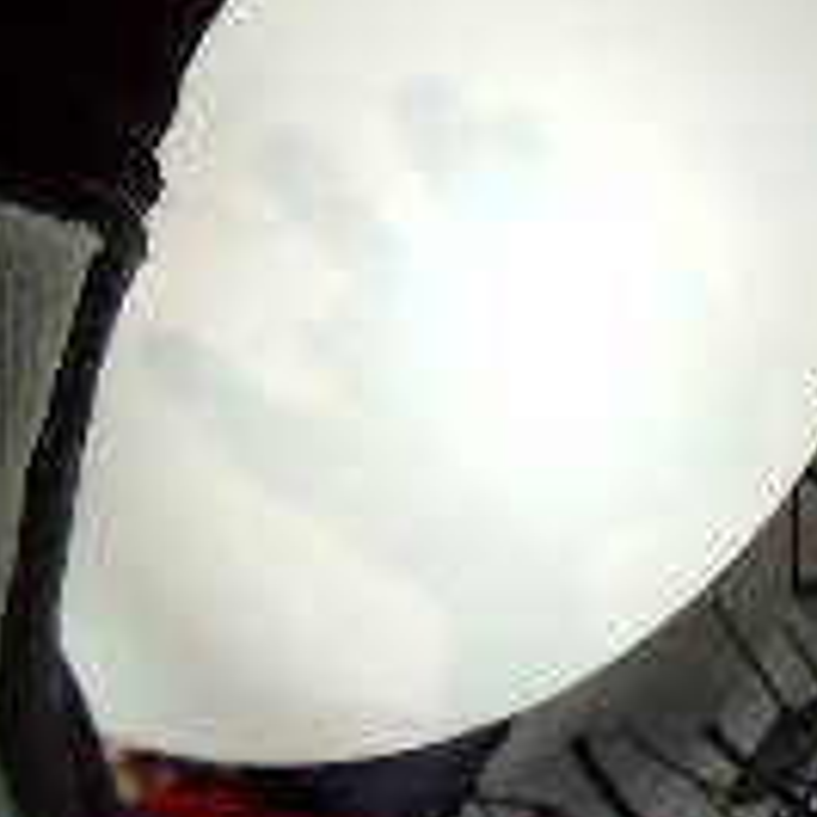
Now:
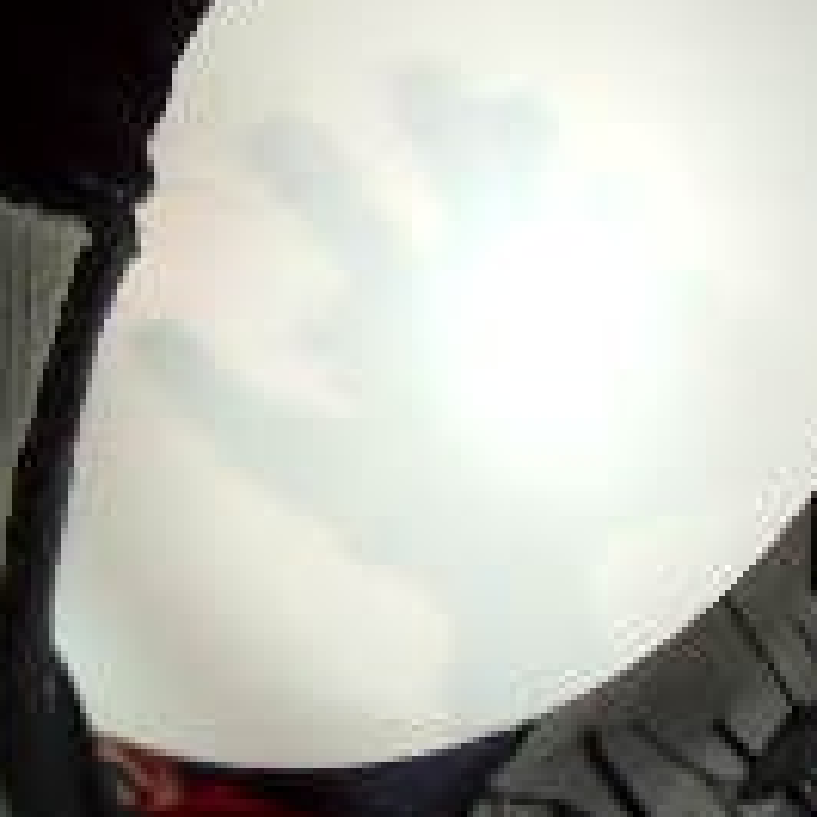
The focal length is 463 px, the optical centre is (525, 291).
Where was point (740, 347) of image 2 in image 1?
[712, 349]
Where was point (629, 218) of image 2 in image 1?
[600, 222]
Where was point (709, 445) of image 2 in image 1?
[682, 447]
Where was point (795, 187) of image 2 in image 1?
[769, 191]
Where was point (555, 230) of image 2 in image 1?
[526, 234]
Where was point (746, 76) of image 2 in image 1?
[719, 82]
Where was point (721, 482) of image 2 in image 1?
[695, 484]
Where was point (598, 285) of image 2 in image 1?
[569, 289]
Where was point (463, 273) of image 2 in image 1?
[434, 277]
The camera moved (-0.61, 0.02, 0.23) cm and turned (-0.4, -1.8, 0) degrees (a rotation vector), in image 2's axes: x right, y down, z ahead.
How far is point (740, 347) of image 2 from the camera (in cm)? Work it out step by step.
Same point in image 1: (712, 349)
Lens distortion: too large to triangulate
Estimated depth ≈ 23.2 cm
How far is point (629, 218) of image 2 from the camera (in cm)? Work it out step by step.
Same point in image 1: (600, 222)
Lens distortion: small
Without the rotation = (600, 222) rotated by (0.4, 1.8, 0) degrees = (615, 218)
Shift in x = 615 − 629 = -14 px
Pixels from centre = 615 − 525 = 90 px
Depth = (focal length × move right − pixels from centre × move ahead) / shift = (463 × (-0.61) − 90 × 0.23) / (-14) = (-282.43 − 20.7) / (-14) = -303.13 / (-14) = 21.7 cm
